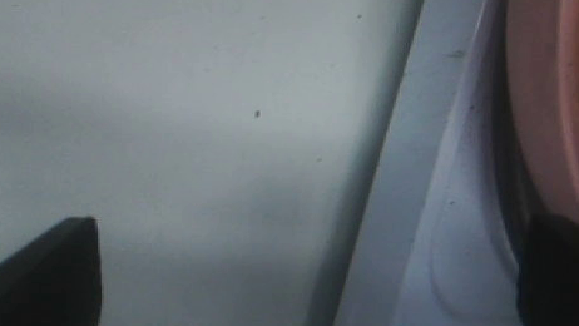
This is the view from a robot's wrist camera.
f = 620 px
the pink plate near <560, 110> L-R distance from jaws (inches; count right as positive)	3.0
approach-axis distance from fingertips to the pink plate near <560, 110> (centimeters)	7.4
